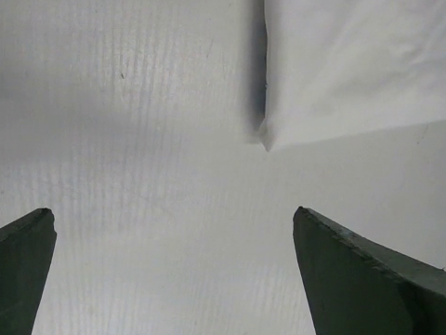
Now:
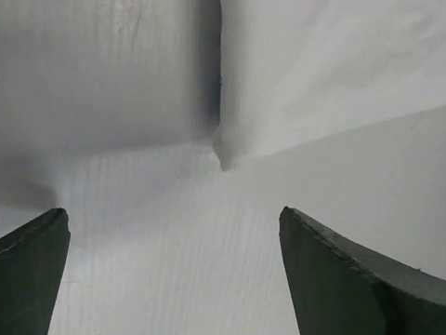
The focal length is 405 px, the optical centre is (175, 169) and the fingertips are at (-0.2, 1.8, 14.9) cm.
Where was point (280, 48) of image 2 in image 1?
[306, 63]
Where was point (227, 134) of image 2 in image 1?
[270, 122]
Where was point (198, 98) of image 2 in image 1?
[247, 102]
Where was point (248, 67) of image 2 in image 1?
[284, 75]
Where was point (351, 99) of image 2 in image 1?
[362, 106]
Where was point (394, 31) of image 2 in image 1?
[391, 56]
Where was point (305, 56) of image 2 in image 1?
[325, 69]
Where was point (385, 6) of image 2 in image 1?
[382, 38]
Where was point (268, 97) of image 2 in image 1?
[300, 98]
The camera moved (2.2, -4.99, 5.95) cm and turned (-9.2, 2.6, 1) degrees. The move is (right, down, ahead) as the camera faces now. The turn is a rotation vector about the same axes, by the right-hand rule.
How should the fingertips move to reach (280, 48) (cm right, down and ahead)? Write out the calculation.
Same point in image 1: (306, 63)
Lens distortion: small
Corrected for the turn = (306, 63) rotated by (9.2, -2.6, -1) degrees = (290, -10)
Parallax in y = -10 - 48 = -58 px
Pixels from centre = -10 - 169 = -179 px
Depth = (focal length * move down - pixels from centre * move ahead) / parallax = (405 * (-4.99) - (-179) * 5.95) / (-58) = (-2020.95 - (-1065.05)) / (-58) = -955.9 / (-58) = 16.5 cm
Right of the camera = (x - centre x) * depth / focal length = (280 - 175) * 16.5 / 405 = 4.3 cm
Down from the camera = (y - centre y) * depth / focal length = (48 - 169) * 16.5 / 405 = -4.9 cm
From the fingertips = (right, down, depth) - fingertips = (4.3, -4.9, 16.5) - (-0.2, 1.8, 14.9) = (4.5, -6.7, 1.6) cm
Would closing now pinch that exact spot? no
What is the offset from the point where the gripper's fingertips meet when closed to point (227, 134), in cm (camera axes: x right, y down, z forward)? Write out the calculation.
Same point in image 1: (270, 122)
Lens distortion: small
Corrected for the turn = (270, 122) rotated by (9.2, -2.6, -1) degrees = (252, 53)
Parallax in y = 53 - 134 = -81 px
Pixels from centre = 53 - 169 = -116 px
Depth = (focal length * move down - pixels from centre * move ahead) / parallax = (405 * (-4.99) - (-116) * 5.95) / (-81) = (-2020.95 - (-690.2)) / (-81) = -1330.75 / (-81) = 16.4 cm
Right of the camera = (x - centre x) * depth / focal length = (227 - 175) * 16.4 / 405 = 2.1 cm
Down from the camera = (y - centre y) * depth / focal length = (134 - 169) * 16.4 / 405 = -1.4 cm
From the fingertips = (right, down, depth) - fingertips = (2.1, -1.4, 16.4) - (-0.2, 1.8, 14.9) = (2.3, -3.2, 1.5) cm
Would closing now pinch that exact spot? no
